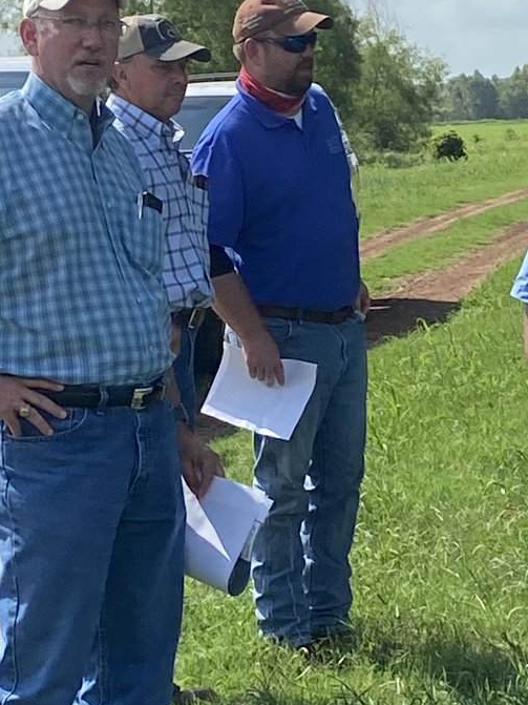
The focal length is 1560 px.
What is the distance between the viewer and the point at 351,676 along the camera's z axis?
531 centimetres

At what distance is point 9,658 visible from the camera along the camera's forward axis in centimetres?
346

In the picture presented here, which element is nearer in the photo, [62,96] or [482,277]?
[62,96]

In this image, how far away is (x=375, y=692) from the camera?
5090mm

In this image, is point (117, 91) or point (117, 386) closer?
point (117, 386)

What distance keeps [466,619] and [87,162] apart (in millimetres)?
2813

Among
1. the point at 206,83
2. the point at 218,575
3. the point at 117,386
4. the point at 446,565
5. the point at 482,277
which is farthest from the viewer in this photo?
the point at 482,277

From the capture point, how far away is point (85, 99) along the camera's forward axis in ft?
11.7

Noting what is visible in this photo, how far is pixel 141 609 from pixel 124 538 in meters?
0.19

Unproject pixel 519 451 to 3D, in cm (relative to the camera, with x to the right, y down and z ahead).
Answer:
(138, 53, 843)

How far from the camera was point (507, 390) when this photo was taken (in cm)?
1057

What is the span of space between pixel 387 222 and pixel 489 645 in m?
22.9

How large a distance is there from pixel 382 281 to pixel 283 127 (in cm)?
1338

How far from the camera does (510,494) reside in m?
7.46

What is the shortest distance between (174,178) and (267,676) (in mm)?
1708

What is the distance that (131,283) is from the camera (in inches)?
140

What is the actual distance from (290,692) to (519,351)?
7462 millimetres

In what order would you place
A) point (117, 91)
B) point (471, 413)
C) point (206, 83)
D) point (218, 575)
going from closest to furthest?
point (218, 575) → point (117, 91) → point (471, 413) → point (206, 83)

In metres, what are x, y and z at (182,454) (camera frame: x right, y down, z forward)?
(-0.23, 0.29, 4.39)

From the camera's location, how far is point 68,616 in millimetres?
3451

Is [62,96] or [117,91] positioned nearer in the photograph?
[62,96]

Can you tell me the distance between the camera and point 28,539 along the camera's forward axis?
3430 millimetres

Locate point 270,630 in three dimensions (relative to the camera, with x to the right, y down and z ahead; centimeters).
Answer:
(2, 101, 566)
